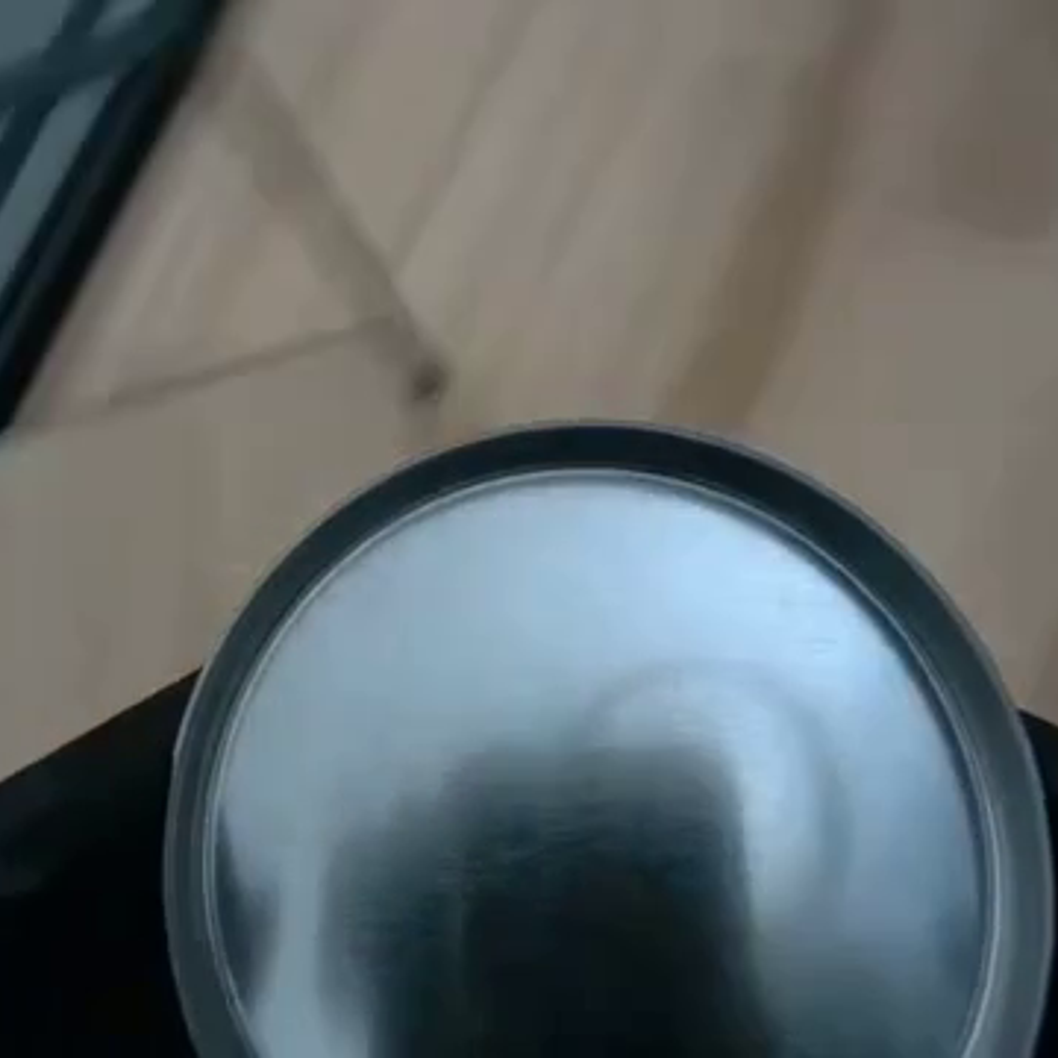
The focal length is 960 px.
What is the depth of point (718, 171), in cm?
34.6
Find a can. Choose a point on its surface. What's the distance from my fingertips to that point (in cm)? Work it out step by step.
Where the fingertips would meet: pixel (579, 704), depth ≈ 11.0 cm
Can: pixel (603, 747), depth ≈ 8.4 cm
Forward = object depth − fingertip depth = 8.4 − 11.0 = -2.6 cm
Right of the fingertips ≈ 0.0 cm
Down from the fingertips ≈ -0.1 cm
Total distance = √(forward² + right² + down²) = √((-2.6)² + 0.0² + (-0.1)²) = 2.6 cm
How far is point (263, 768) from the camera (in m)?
0.084
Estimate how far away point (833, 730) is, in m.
0.084
